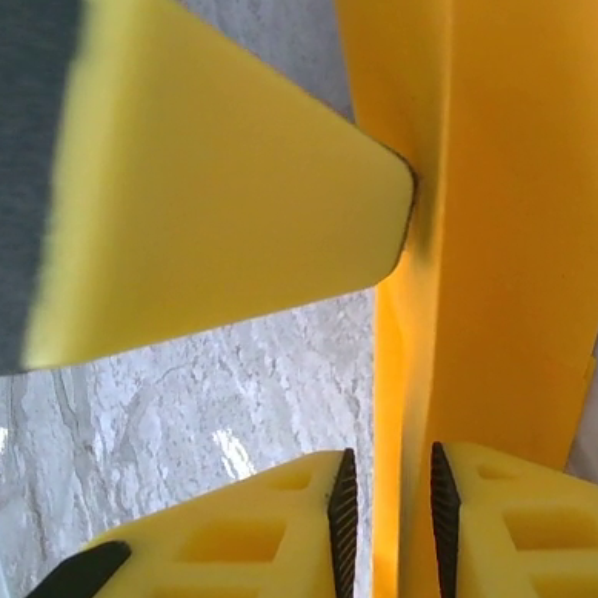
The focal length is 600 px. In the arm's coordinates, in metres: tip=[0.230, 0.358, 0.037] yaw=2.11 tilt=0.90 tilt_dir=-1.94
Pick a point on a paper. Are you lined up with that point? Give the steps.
Paper: at (554, 108)
Where the gripper would land if it went straight down: (438, 464)
Offset right in the image ≈ 0.024 m
Offset up in the image ≈ 0.060 m
Image right, in the arm's axes = (cos(yaw), sin(yaw)) = (cos(2.11), sin(2.11)) = (-0.513, 0.858)
Image up, in the arm's axes = (-sin(yaw), cos(yaw)) = (-0.858, -0.513)
Move = offset right × image right + offset up × image up = 0.024 × (-0.513, 0.858) + 0.060 × (-0.858, -0.513) = (-0.064, -0.010) m
Goal = tip + move = (0.230, 0.358) + (-0.064, -0.010) = (0.166, 0.348) m
Distance to move = √((-0.064)² + (-0.010)²) = 0.065 m
Lined up (within 0.02 m)? 0.065 ≥ 0.02, so no
